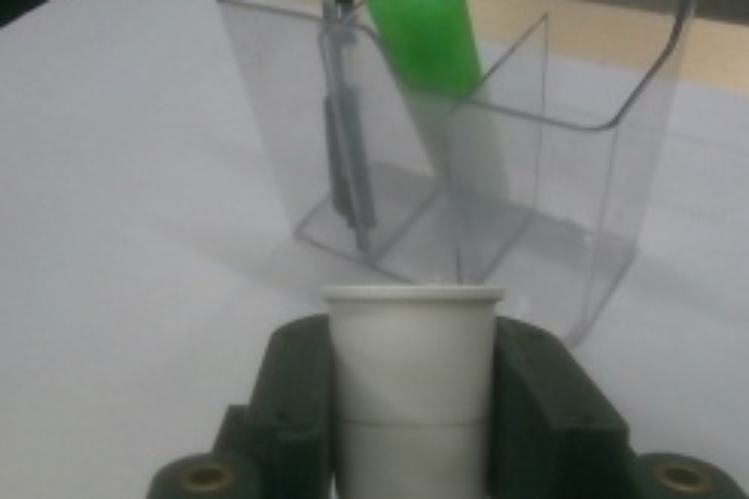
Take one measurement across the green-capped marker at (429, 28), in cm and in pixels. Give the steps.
Real size ≈ 2.3 cm
Edge pixels: (382, 39), (471, 20)
Apparent size = sqrt((471 - 382)^2 + (39 - 20)^2) = 91 px
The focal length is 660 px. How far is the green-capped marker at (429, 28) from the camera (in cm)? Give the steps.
Depth = focal length * real size / apparent size = 660 * 2.3 / 91 = 16.7 cm
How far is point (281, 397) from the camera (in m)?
0.077
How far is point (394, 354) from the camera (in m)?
0.078
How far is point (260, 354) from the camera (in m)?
0.245
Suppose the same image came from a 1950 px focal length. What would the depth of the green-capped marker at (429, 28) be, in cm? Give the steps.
Depth = focal length * real size / apparent size = 1950 * 2.3 / 91 = 49.3 cm
